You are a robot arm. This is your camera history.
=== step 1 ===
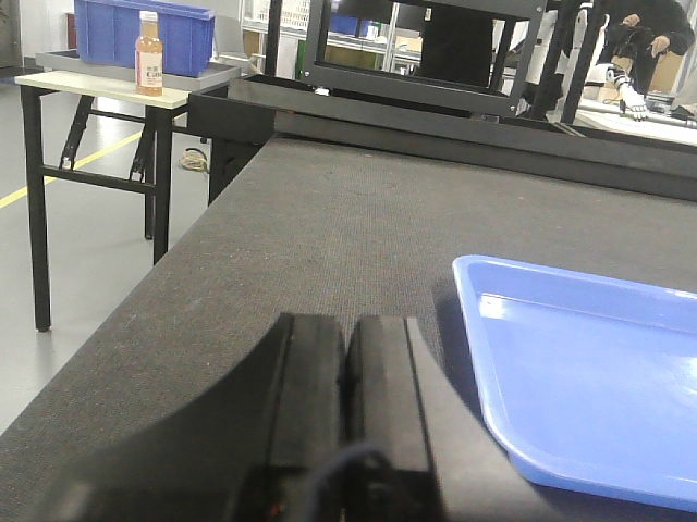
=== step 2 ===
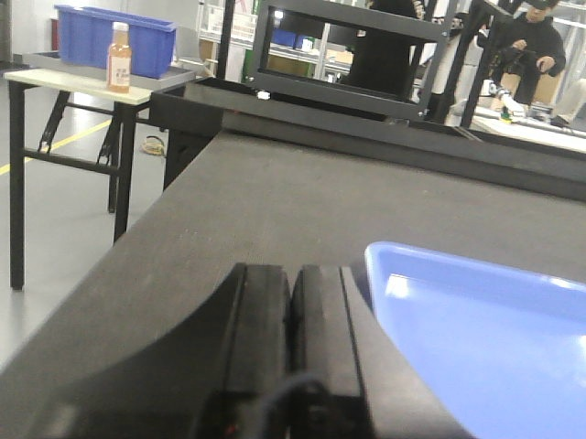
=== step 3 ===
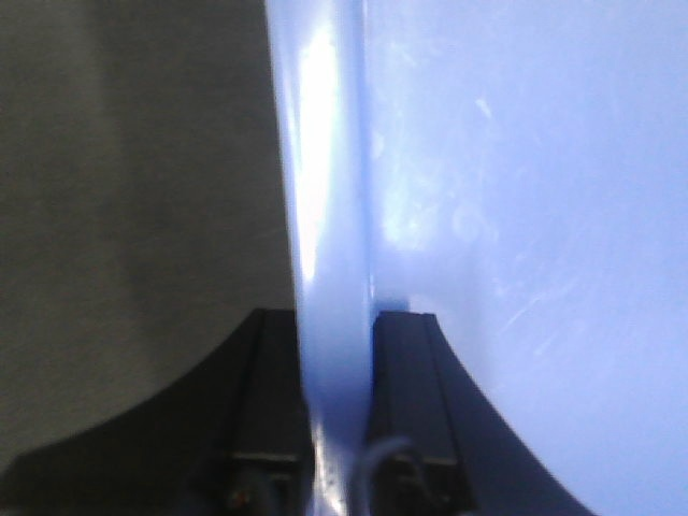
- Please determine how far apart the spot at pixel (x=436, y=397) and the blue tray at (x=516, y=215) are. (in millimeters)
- Approximately 65 mm
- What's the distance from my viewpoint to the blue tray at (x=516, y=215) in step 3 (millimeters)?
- Approximately 133 mm
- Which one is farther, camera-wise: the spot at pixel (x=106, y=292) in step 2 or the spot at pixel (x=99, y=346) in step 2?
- The spot at pixel (x=106, y=292) in step 2
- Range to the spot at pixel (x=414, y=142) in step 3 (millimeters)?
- Approximately 134 mm
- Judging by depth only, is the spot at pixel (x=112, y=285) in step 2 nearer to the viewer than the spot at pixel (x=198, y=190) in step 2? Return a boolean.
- True
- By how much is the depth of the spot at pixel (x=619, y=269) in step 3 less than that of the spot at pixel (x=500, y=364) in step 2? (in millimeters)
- 241 mm
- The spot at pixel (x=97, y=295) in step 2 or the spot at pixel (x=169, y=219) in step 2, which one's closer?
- The spot at pixel (x=97, y=295) in step 2
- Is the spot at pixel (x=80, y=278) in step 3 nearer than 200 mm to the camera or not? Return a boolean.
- False
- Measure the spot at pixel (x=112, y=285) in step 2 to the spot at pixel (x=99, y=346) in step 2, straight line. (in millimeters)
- Approximately 81 mm
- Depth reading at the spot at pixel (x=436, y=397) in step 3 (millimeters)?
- Approximately 83 mm
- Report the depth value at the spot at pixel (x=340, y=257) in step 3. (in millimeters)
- Approximately 98 mm
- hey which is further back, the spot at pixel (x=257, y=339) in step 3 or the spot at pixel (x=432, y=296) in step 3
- The spot at pixel (x=432, y=296) in step 3
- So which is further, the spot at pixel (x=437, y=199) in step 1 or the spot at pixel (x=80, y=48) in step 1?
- The spot at pixel (x=80, y=48) in step 1
